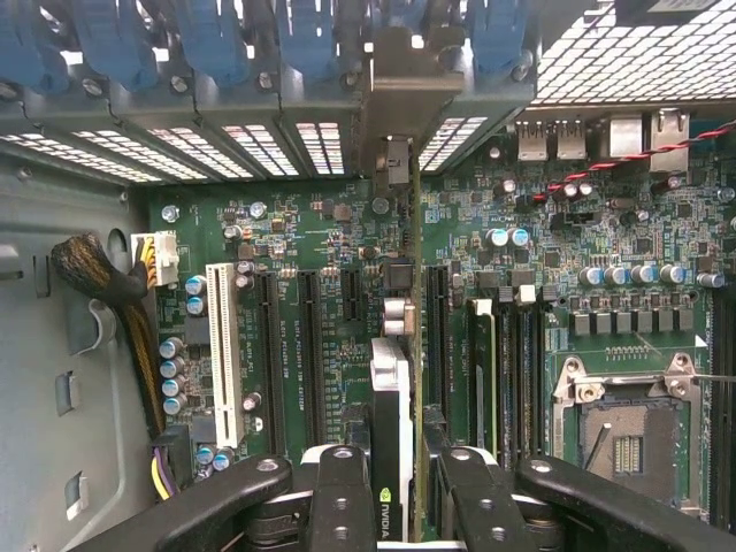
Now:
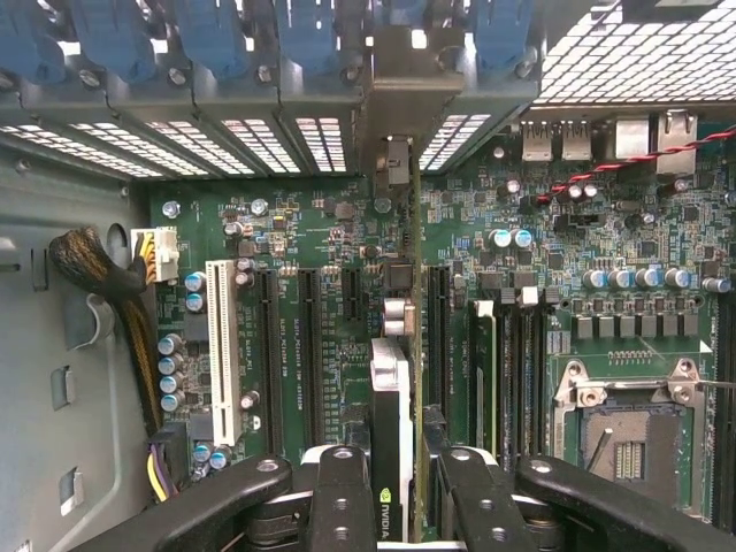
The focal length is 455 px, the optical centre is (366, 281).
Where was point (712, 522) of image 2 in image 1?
[710, 514]
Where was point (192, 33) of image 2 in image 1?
[194, 42]
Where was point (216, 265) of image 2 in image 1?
[216, 268]
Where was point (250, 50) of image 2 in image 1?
[250, 57]
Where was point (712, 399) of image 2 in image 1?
[708, 393]
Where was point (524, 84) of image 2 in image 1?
[521, 87]
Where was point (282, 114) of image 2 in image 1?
[282, 119]
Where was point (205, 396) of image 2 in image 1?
[207, 398]
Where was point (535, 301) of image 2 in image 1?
[533, 299]
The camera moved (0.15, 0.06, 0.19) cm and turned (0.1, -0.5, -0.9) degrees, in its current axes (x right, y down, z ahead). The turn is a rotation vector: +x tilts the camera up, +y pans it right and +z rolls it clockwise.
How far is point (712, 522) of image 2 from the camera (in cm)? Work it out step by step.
Same point in image 1: (710, 514)
Lens distortion: small
Without the rotation = (710, 514) rotated by (-0.1, 0.5, 0.9) degrees = (713, 522)
Disparity in x = 713 − 712 = 1 px, too small to triangulate
Depth ≈ 22.7 cm
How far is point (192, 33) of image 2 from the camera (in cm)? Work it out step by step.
Same point in image 1: (194, 42)
Lens distortion: small
Without the rotation = (194, 42) rotated by (-0.1, 0.5, 0.9) degrees = (202, 41)
Disparity in x = 202 − 192 = 10 px
Pixels from centre = 202 − 366 = -164 px
Depth = (focal length × move right − pixels from centre × move ahead) ÷ disparity = (455 × 0.15 − (-164) × 0.19) ÷ 10 = (68.25 − (-31.16)) ÷ 10 = 99.41 ÷ 10 = 9.9 cm
